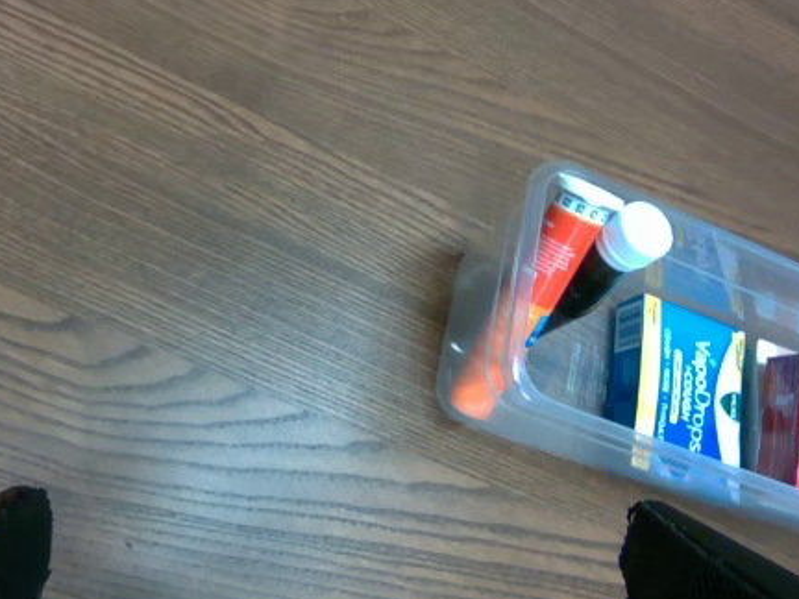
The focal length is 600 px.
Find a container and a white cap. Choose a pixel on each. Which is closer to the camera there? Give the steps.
Container: at (722, 274), depth ≈ 35.5 cm
White cap: at (635, 241), depth ≈ 29.0 cm
Compare the depths: 29.0 < 35.5
Closer: white cap
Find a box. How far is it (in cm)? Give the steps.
Position in the image: (676, 379)
Edges: (612, 373), (741, 383)
Apparent size = √((741 − 612)² + (383 − 373)²) = 129 px
Real size ≈ 8.4 cm
Depth = focal length × real size / apparent size = 600 × 8.4 / 129 = 39.1 cm
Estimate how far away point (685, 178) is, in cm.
47.8
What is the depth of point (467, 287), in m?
0.374
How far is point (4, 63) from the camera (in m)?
0.334
